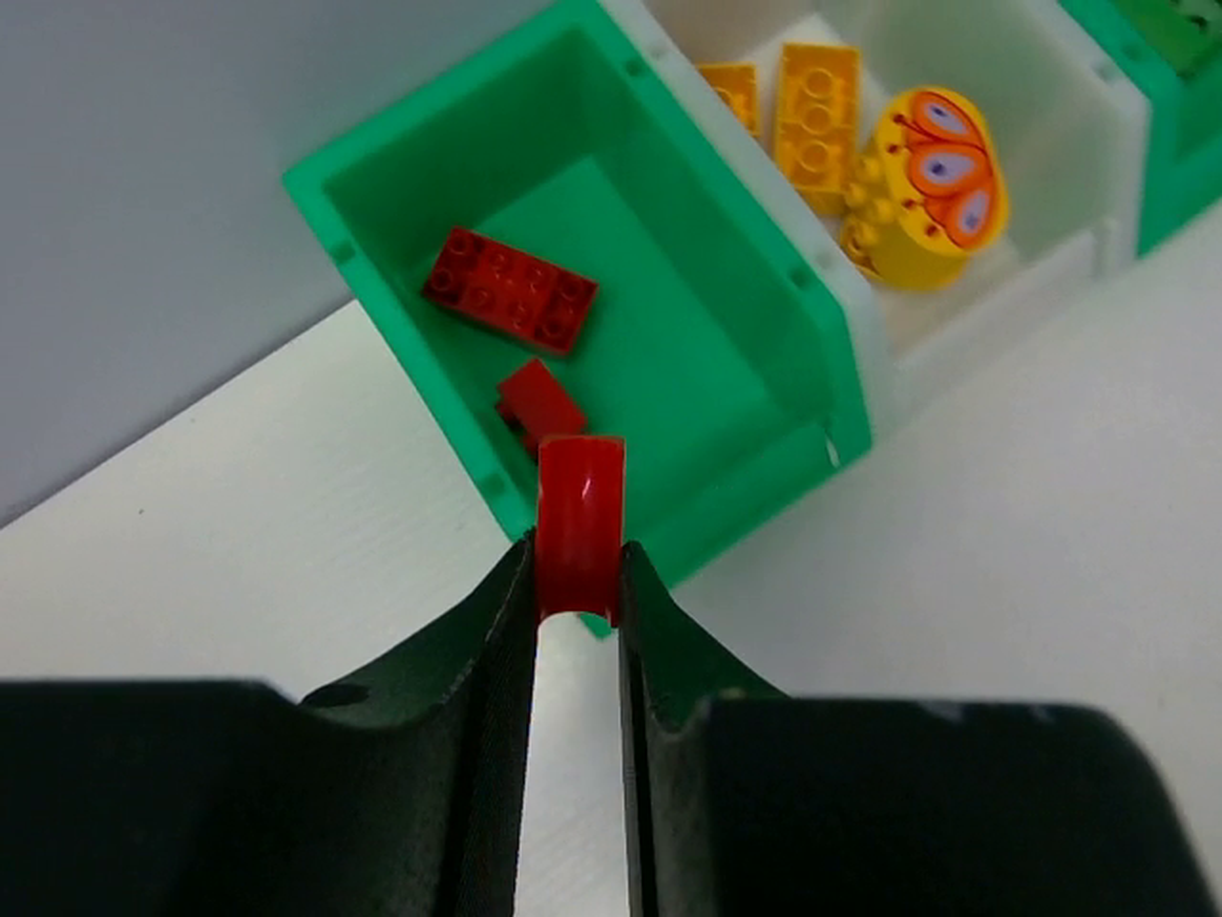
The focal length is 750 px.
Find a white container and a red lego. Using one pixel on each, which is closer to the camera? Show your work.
White container: at (1066, 115), depth ≈ 25.0 cm
Red lego: at (485, 281), depth ≈ 29.1 cm
Depths: 25.0 < 29.1
Closer: white container
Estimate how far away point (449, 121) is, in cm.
24.9
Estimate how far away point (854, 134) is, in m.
0.293
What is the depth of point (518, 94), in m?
0.259
